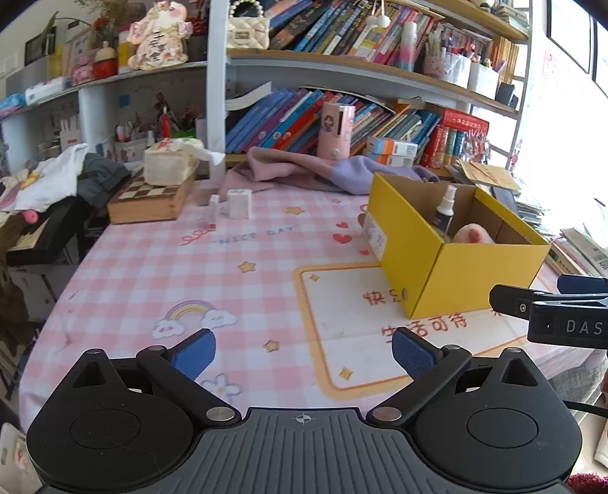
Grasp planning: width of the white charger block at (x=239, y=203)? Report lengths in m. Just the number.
0.046
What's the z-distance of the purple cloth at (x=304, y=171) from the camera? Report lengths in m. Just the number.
0.634
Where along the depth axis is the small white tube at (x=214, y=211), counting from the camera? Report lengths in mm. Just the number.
456
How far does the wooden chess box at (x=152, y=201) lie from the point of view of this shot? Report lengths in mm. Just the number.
467
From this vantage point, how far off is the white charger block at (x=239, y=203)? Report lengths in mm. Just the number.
499
